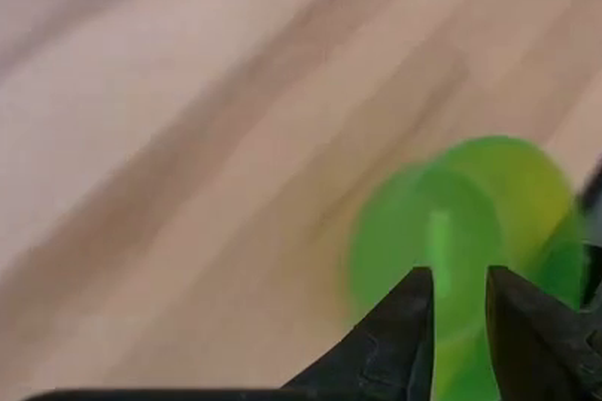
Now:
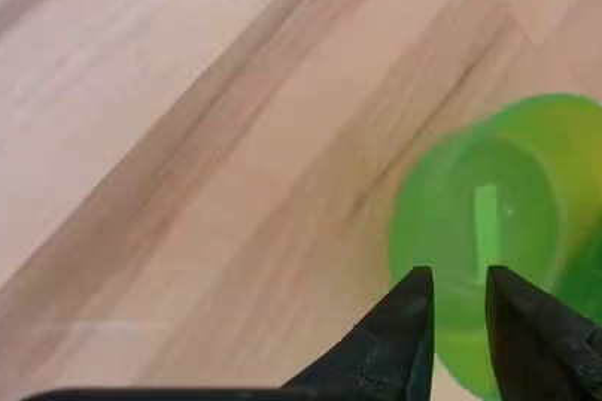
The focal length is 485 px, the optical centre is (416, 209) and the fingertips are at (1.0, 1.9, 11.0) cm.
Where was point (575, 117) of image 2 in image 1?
[519, 157]
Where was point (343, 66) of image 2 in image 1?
[319, 100]
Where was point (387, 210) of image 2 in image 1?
[349, 229]
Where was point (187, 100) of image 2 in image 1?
[180, 122]
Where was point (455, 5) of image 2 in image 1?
[422, 51]
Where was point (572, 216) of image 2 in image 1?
[516, 245]
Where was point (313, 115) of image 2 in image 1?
[289, 142]
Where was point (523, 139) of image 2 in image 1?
[473, 173]
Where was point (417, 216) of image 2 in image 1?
[376, 235]
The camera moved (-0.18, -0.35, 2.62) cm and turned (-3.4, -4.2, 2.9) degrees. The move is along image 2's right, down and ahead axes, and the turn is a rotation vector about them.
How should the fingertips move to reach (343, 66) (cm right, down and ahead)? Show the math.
In image 1: (319, 100)
Lens distortion: small
Corrected for the turn = (319, 100) rotated by (3.4, 4.2, -2.9) degrees = (348, 75)
Shift in y = 75 - 66 = 9 px, too small to triangulate
Estimated depth ~ 18.0 cm
Right of the camera = (x - centre x) * depth / focal length = (343 - 416) * 18.0 / 485 = -2.7 cm
Down from the camera = (y - centre y) * depth / focal length = (66 - 209) * 18.0 / 485 = -5.3 cm
From the fingertips = (right, down, depth) - fingertips = (-2.7, -5.3, 18.0) - (1.0, 1.9, 11.0) = (-3.7, -7.2, 7.0) cm
Between the fingers? no
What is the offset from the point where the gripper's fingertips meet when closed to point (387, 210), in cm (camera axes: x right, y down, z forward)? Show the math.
In image 1: (349, 229)
Lens distortion: small
Corrected for the turn = (349, 229) rotated by (3.4, 4.2, -2.9) degrees = (385, 203)
Shift in y = 203 - 210 = -7 px, too small to triangulate
Estimated depth ~ 19.6 cm
Right of the camera = (x - centre x) * depth / focal length = (387 - 416) * 19.6 / 485 = -1.2 cm
Down from the camera = (y - centre y) * depth / focal length = (210 - 209) * 19.6 / 485 = 0.0 cm
From the fingertips = (right, down, depth) - fingertips = (-1.2, 0.0, 19.6) - (1.0, 1.9, 11.0) = (-2.2, -1.9, 8.6) cm
Between the fingers? no
